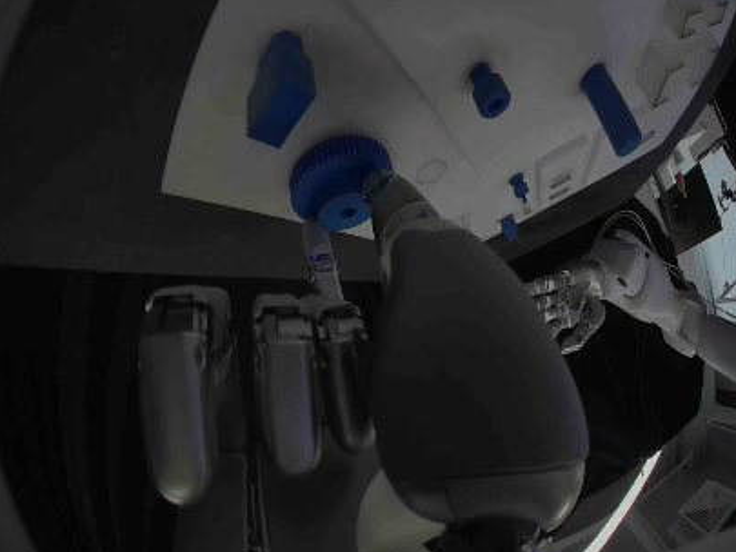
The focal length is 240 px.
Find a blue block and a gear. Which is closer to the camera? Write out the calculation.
Blue block: pixel (280, 86), depth ≈ 5.5 cm
Gear: pixel (335, 182), depth ≈ 12.1 cm
Depths: 5.5 < 12.1
Closer to the camera: blue block
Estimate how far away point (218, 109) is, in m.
0.078
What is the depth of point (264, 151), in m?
0.107
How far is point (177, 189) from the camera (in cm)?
10.1
